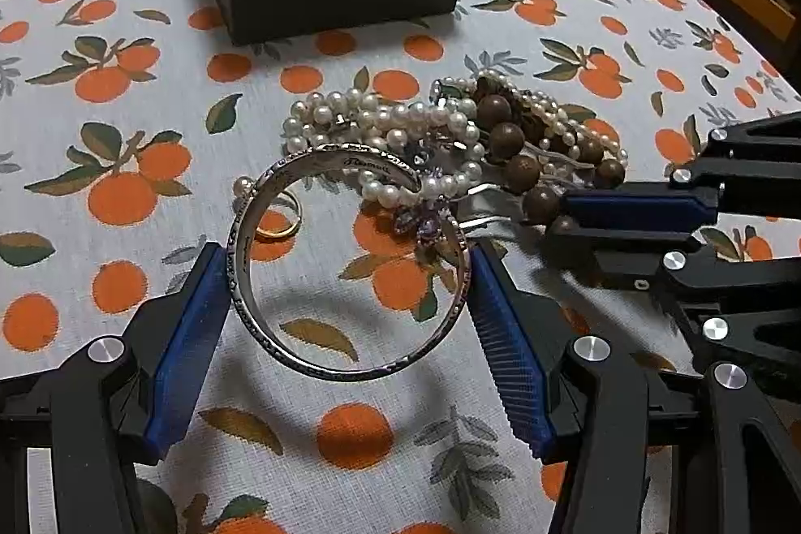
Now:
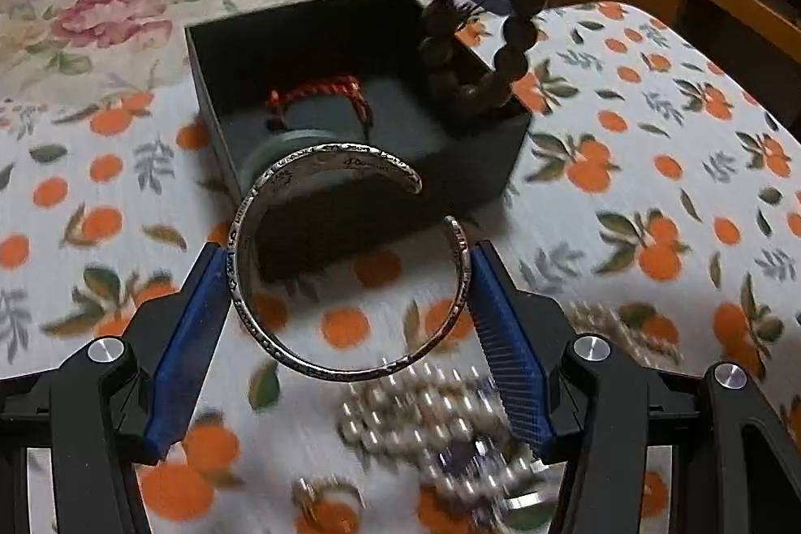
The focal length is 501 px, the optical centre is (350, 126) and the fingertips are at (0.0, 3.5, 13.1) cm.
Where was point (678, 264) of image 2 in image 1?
[618, 88]
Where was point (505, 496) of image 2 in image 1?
[447, 209]
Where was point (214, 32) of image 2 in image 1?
out of view
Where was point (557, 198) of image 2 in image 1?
[503, 22]
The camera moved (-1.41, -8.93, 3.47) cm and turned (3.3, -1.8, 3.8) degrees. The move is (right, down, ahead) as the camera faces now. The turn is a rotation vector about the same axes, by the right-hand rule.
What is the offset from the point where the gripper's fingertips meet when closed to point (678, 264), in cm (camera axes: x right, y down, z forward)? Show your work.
Match in image 1: (618, 88)
Lens distortion: too large to triangulate
Estimated depth ≈ 21.3 cm
Right of the camera ≈ 17.1 cm
Down from the camera ≈ 7.2 cm
Offset = (right, down, depth) - fingertips = (17.1, 7.2, 21.3) - (0.0, 3.5, 13.1) = (17.1, 3.7, 8.2) cm
Is that point where the fingertips would close? no
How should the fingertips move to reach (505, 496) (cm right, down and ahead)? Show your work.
Match in image 1: (447, 209)
Lens distortion: too large to triangulate
Estimated depth ≈ 13.3 cm
Right of the camera ≈ 5.4 cm
Down from the camera ≈ 12.9 cm
Offset = (right, down, depth) - fingertips = (5.4, 12.9, 13.3) - (0.0, 3.5, 13.1) = (5.4, 9.4, 0.2) cm
Is that point where the fingertips would close? no
